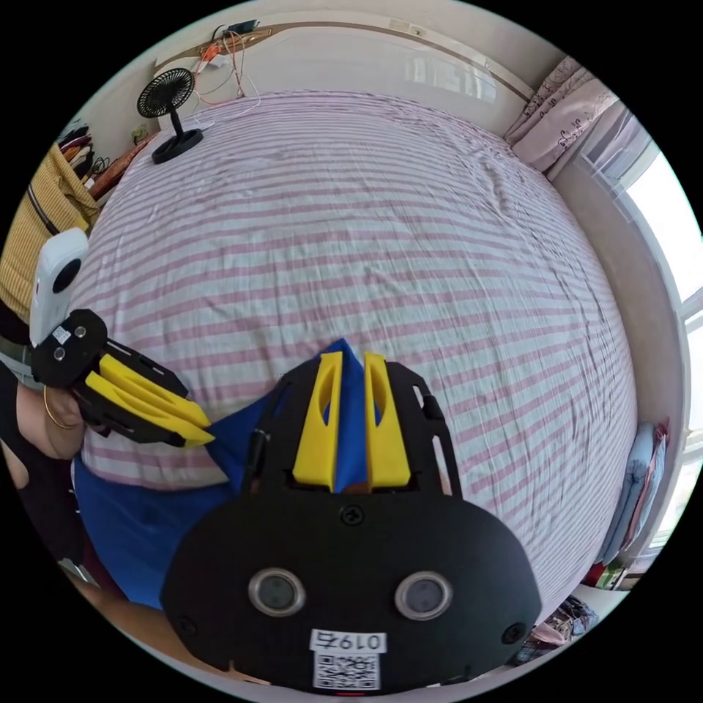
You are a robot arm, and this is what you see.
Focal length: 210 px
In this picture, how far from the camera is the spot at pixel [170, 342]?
The distance from the camera to the spot at pixel [170, 342] is 10.3 in.
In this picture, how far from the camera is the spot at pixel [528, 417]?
The distance from the camera to the spot at pixel [528, 417] is 12.8 in.
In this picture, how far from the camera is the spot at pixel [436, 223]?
The distance from the camera to the spot at pixel [436, 223] is 15.9 in.
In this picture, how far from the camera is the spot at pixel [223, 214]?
The distance from the camera to the spot at pixel [223, 214] is 12.9 in.
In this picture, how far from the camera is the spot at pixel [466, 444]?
The distance from the camera to the spot at pixel [466, 444] is 11.8 in.
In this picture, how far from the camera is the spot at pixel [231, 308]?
The distance from the camera to the spot at pixel [231, 308] is 11.4 in.
